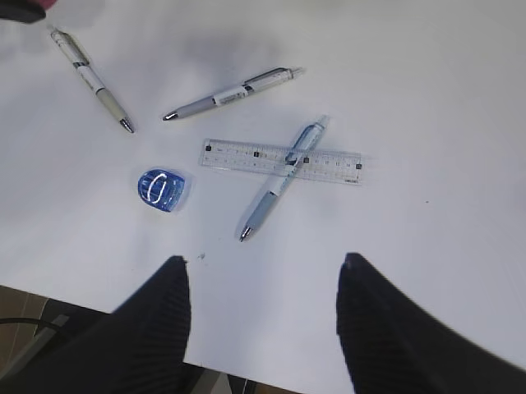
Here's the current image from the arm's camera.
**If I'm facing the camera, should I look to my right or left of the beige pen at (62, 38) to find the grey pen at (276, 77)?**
Left.

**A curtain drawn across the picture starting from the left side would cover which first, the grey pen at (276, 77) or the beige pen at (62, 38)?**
The beige pen.

